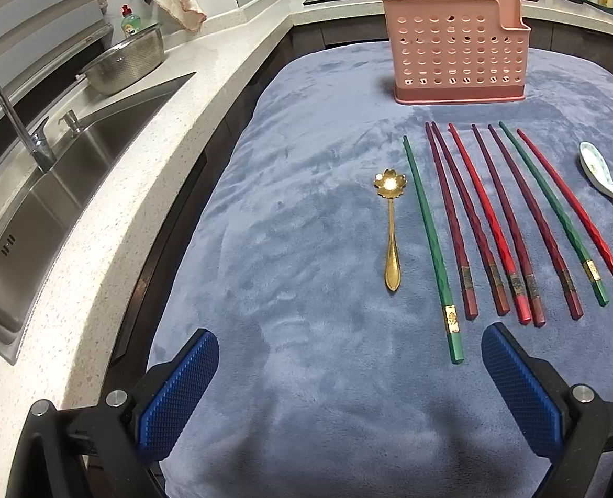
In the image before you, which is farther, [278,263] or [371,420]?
[278,263]

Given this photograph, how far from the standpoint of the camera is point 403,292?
22.0cm

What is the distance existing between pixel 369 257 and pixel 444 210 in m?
0.08

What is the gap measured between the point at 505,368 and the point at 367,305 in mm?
140

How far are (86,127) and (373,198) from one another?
0.74m

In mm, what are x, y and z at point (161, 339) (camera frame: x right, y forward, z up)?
(-128, 253, -79)

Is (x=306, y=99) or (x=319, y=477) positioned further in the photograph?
(x=306, y=99)

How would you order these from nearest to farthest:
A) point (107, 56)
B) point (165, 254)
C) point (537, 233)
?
point (537, 233) < point (165, 254) < point (107, 56)

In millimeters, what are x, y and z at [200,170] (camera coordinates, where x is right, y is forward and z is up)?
(-141, 398, 100)

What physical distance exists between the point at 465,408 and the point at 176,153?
376mm

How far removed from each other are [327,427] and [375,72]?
494 millimetres

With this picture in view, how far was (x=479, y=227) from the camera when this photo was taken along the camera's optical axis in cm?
23.0

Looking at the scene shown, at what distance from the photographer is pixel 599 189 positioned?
21.3 centimetres

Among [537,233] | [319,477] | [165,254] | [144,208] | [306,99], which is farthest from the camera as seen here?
[306,99]

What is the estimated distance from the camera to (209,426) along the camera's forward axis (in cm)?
19.2

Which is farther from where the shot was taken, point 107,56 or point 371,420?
point 107,56

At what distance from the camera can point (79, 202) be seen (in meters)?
0.62

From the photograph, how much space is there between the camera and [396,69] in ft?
1.14

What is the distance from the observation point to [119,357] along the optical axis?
25.2cm

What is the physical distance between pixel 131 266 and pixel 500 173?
0.37 metres

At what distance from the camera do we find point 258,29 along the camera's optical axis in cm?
66.5

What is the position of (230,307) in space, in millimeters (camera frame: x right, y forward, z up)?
(-61, 248, -46)

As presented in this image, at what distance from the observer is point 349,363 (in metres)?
0.20
